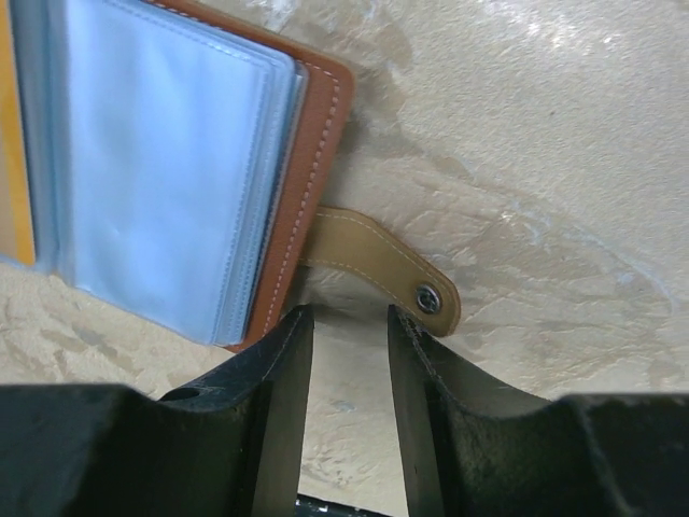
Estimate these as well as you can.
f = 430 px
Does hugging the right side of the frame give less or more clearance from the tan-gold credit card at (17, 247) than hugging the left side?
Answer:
more
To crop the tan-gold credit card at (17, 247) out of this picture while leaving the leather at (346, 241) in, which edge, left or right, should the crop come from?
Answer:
left
